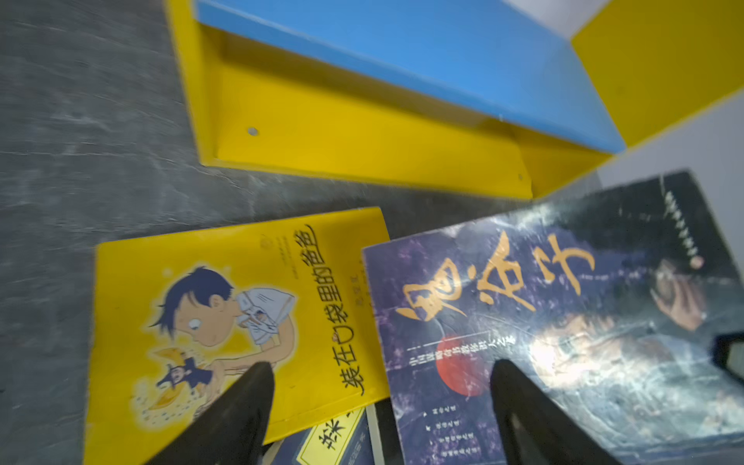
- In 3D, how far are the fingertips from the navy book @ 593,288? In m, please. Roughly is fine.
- ~0.15 metres.
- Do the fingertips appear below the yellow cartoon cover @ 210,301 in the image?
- Yes.
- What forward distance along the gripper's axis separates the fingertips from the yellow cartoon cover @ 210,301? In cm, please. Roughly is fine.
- ~9 centimetres.
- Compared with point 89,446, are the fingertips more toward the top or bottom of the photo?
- Top.
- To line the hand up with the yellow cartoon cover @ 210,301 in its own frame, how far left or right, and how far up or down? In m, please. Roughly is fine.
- 0.12 metres left, 0.04 metres down.
